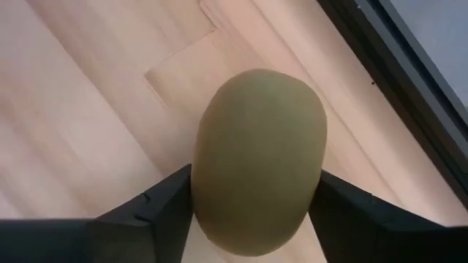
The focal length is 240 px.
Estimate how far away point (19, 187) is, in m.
0.102
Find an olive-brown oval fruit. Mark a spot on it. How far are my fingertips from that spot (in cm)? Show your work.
Where the fingertips would meet: at (255, 173), depth ≈ 10.9 cm
Olive-brown oval fruit: at (262, 137), depth ≈ 7.5 cm
Forward = object depth - fingertip depth = 7.5 - 10.9 = -3.4 cm
Right of the fingertips ≈ -0.1 cm
Down from the fingertips ≈ -1.7 cm
Distance = √(forward² + right² + down²) = √((-3.4)² + (-0.1)² + (-1.7)²) = 3.8 cm
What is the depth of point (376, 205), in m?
0.068
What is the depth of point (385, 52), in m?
0.126
